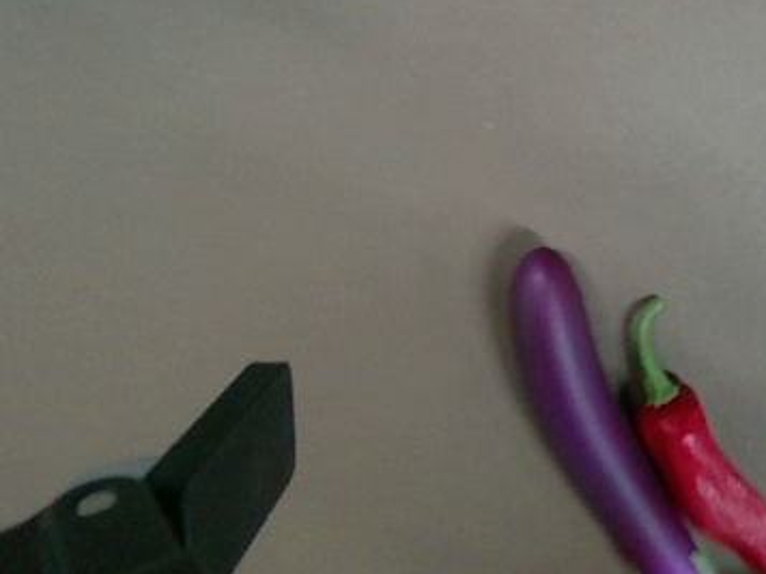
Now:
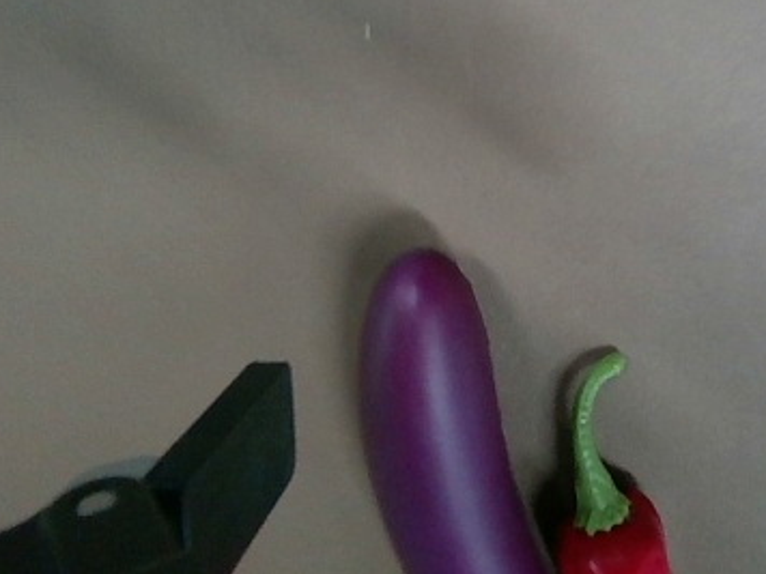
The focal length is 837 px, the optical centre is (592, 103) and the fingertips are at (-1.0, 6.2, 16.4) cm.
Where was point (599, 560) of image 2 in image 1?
[662, 421]
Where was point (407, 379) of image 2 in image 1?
[544, 324]
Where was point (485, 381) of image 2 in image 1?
[586, 331]
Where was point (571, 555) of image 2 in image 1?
[647, 421]
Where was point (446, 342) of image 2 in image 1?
[562, 306]
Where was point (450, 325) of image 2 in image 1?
[563, 295]
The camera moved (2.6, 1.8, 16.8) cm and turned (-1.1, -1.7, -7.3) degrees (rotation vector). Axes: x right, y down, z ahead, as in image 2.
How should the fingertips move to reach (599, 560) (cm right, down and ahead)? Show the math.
Same point in image 1: (662, 421)
Lens distortion: small
Corrected for the turn = (662, 421) rotated by (1.1, 1.7, 7.3) degrees = (647, 411)
Disparity in y = 411 - 560 = -149 px
Pixels from centre = 411 - 103 = 308 px
Depth = (focal length · move down - pixels from centre · move ahead) / disparity = (837 · 1.8 - 308 · 16.8) / (-149) = (1506.6 - 5174.4) / (-149) = -3667.8 / (-149) = 24.6 cm
Right of the camera ≈ 0.2 cm
Down from the camera ≈ 13.6 cm
Offset = (right, down, depth) - fingertips = (0.2, 13.6, 24.6) - (-1.0, 6.2, 16.4) = (1.2, 7.4, 8.2) cm
Between the fingers? no
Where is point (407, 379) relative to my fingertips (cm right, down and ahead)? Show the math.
Same point in image 1: (544, 324)
Lens distortion: small
Corrected for the turn = (544, 324) rotated by (1.1, 1.7, 7.3) degrees = (543, 300)
Disparity in x = 543 - 407 = 136 px
Pixels from centre = 543 - 592 = -49 px
Depth = (focal length · move right - pixels from centre · move ahead) / disparity = (837 · 2.6 - (-49) · 16.8) / 136 = (2176.2 - (-823.2)) / 136 = 2999.4 / 136 = 22.1 cm
Right of the camera = (x - centre x) · depth / focal length = (407 - 592) · 22.1 / 837 = -4.9 cm
Down from the camera = (y - centre y) · depth / focal length = (379 - 103) · 22.1 / 837 = 7.3 cm
Offset = (right, down, depth) - fingertips = (-4.9, 7.3, 22.1) - (-1.0, 6.2, 16.4) = (-3.9, 1.1, 5.7) cm
Between the fingers? no
